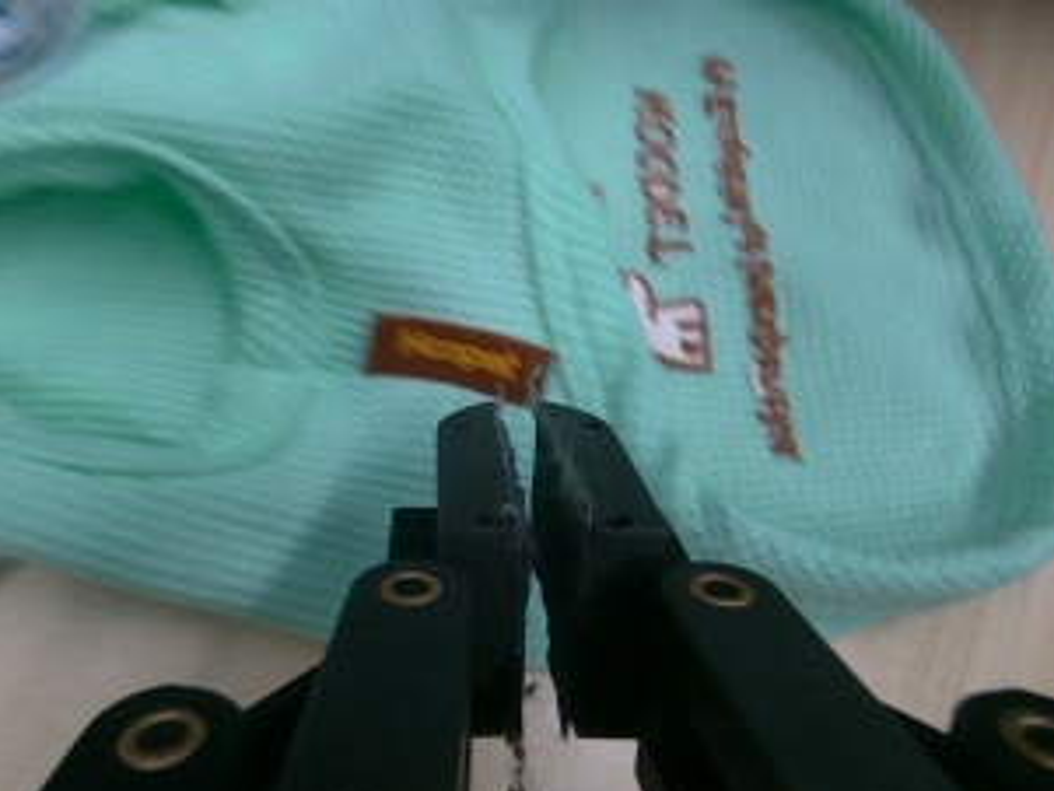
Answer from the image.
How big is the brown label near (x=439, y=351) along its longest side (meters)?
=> In real life, the brown label near (x=439, y=351) is about 0.028 meters long.
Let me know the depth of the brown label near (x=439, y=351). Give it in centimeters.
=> The brown label near (x=439, y=351) sits 12.1 centimeters from the camera.
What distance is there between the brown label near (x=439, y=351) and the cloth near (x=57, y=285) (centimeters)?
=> From the brown label near (x=439, y=351) to the cloth near (x=57, y=285) it is 6.0 centimeters.
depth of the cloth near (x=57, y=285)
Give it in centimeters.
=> The estimated depth of the cloth near (x=57, y=285) from the camera is 11.8 centimeters.
